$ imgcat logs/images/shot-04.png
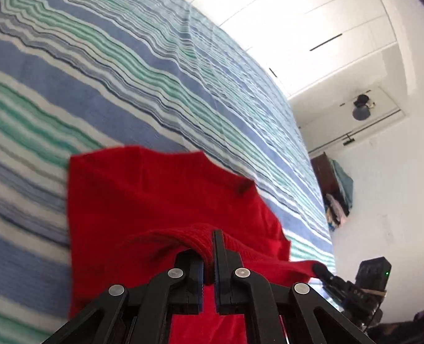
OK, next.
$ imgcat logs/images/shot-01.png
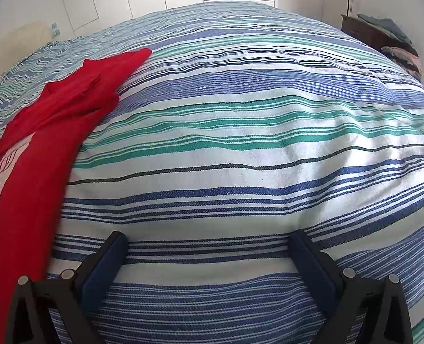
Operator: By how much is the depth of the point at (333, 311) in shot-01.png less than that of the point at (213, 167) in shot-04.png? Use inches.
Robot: 10.2 in
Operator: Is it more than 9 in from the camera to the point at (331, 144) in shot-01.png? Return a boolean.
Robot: False
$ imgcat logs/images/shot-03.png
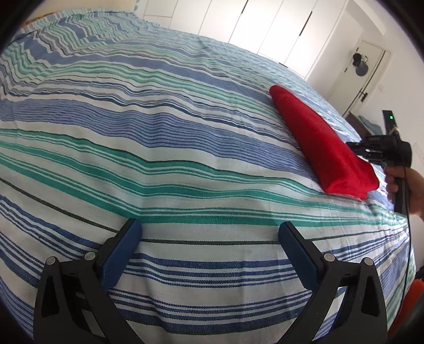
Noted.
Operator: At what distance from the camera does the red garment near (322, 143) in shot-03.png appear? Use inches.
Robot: ~7.2 in
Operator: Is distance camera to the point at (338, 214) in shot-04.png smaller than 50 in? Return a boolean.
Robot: False
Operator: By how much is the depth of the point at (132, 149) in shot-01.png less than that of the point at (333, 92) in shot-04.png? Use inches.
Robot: 88.1 in
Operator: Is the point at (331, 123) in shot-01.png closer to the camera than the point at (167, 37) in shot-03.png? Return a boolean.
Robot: True
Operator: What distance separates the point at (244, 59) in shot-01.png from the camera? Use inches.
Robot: ~7.8 in
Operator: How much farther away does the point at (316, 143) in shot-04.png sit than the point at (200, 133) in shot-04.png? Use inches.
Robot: ~94.4 in
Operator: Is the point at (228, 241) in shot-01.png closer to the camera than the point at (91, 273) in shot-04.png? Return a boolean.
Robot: True
